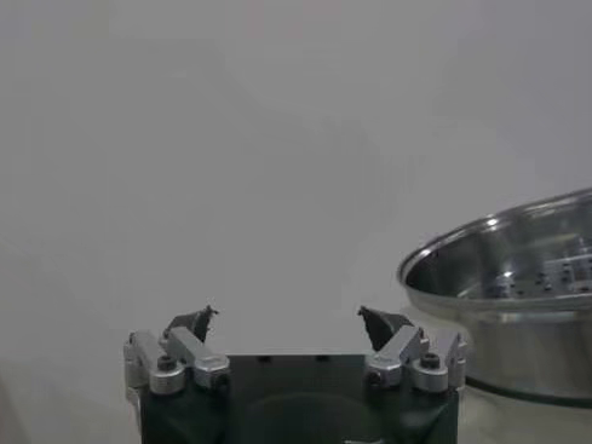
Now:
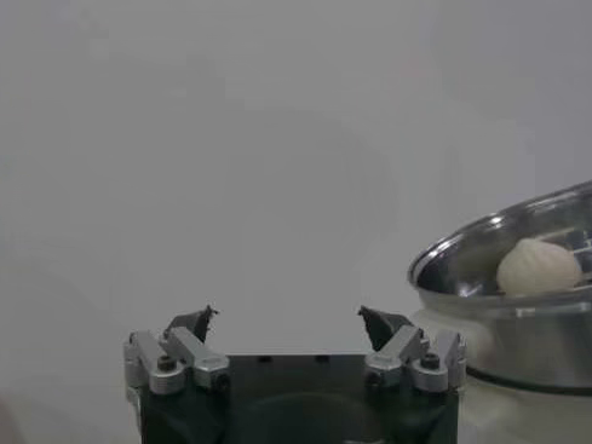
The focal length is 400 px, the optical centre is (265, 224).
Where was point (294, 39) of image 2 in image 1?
[303, 24]
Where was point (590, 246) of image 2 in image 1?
[586, 254]
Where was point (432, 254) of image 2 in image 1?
[424, 253]
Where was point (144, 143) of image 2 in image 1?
[146, 122]
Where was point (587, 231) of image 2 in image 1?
[584, 239]
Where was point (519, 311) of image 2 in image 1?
[504, 316]
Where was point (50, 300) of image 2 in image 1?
[45, 274]
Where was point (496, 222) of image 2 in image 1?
[492, 224]
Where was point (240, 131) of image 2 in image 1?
[242, 115]
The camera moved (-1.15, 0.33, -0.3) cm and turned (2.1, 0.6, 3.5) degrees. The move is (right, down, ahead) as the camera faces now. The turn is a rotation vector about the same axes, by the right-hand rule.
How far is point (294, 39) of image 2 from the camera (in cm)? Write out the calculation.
In image 1: (303, 24)
Lens distortion: small
With the camera's turn undone = (303, 24) rotated by (-2.1, -0.6, -3.5) degrees = (287, 40)
Parallax in x = 287 - 294 = -7 px, too small to triangulate
Depth ~ 64.4 cm
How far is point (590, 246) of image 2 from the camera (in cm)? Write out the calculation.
In image 1: (586, 254)
Lens distortion: small
With the camera's turn undone = (586, 254) rotated by (-2.1, -0.6, -3.5) degrees = (582, 249)
Parallax in x = 582 - 590 = -8 px, too small to triangulate
Depth ~ 43.7 cm
